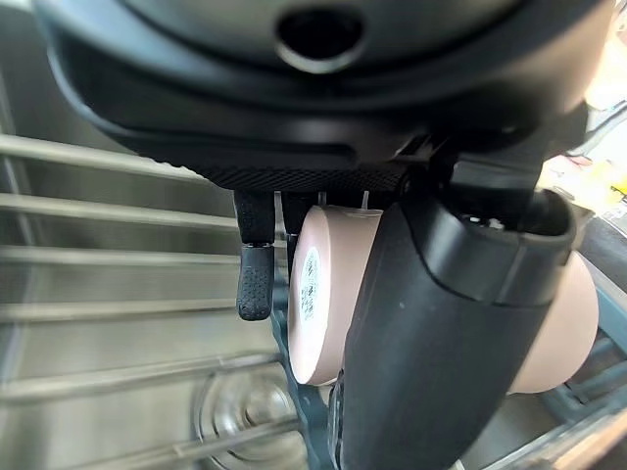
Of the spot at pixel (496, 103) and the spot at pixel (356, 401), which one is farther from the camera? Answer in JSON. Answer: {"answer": "spot at pixel (356, 401)"}
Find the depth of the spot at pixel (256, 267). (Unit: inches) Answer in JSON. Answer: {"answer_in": 5.6}
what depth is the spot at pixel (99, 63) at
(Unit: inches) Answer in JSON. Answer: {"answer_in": 1.7}
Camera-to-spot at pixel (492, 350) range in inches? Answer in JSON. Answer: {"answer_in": 2.3}
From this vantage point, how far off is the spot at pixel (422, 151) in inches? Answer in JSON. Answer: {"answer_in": 2.4}
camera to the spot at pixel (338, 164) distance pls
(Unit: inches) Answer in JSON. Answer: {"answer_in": 2.6}
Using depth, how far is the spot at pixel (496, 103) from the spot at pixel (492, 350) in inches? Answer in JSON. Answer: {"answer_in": 1.8}
